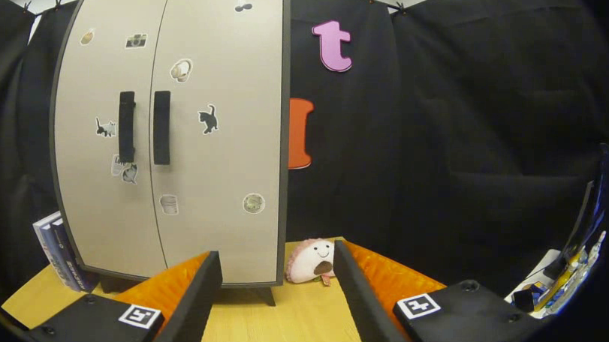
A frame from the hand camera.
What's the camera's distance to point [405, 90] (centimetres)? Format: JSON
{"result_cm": 107.4}
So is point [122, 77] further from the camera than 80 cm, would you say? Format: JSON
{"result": false}
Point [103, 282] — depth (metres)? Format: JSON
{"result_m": 0.461}
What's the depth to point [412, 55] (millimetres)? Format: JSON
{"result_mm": 993}
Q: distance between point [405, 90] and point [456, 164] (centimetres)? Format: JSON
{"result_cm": 49.3}
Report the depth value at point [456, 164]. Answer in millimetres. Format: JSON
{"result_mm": 860}
